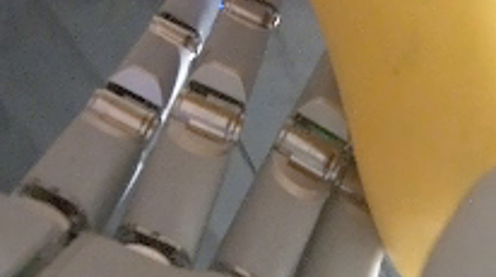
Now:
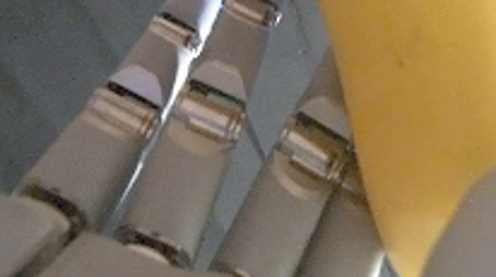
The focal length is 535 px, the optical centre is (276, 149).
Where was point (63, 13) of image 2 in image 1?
[40, 31]
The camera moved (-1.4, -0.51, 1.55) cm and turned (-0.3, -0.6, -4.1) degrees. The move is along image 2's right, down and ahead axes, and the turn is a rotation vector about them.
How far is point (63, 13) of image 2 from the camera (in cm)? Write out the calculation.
Match in image 1: (40, 31)
Lens distortion: small, but non-square pixels can throw off triangulation
Depth by eye ≈ 48.7 cm
